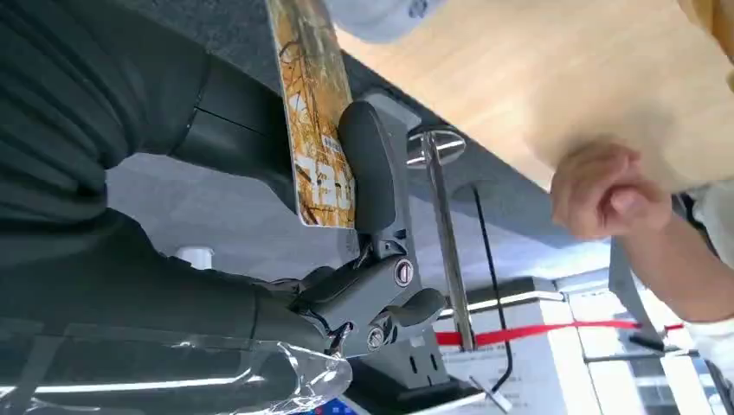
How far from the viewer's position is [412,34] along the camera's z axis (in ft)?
0.704

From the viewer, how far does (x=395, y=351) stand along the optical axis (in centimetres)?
107.4

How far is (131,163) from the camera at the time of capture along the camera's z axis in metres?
1.759

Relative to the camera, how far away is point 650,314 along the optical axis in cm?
285.4

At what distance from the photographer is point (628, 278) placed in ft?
9.769

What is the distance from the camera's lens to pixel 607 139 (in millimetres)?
352

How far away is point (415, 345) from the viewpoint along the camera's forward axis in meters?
1.111
